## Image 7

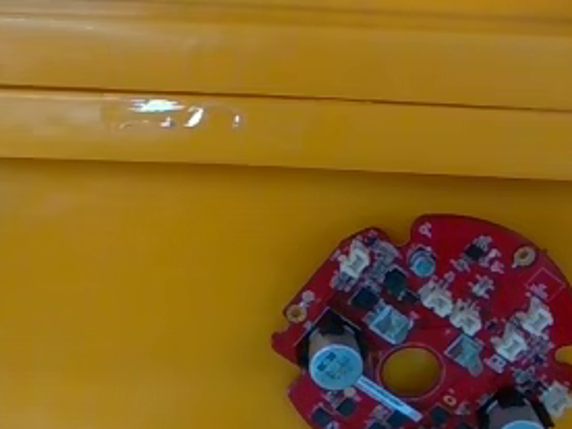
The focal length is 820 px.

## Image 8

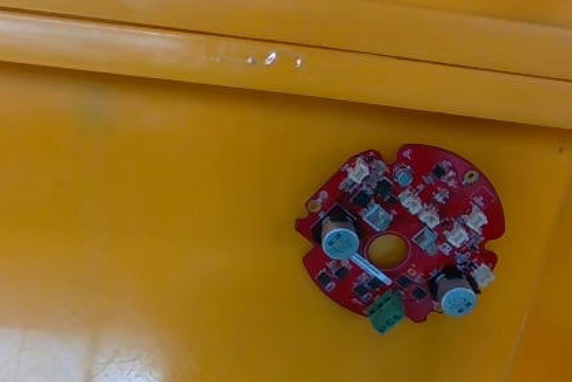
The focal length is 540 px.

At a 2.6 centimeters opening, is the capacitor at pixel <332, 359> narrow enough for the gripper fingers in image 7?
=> Yes
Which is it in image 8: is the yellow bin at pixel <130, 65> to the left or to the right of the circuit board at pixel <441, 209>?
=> Left
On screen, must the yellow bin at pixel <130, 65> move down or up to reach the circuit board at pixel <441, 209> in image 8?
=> Down
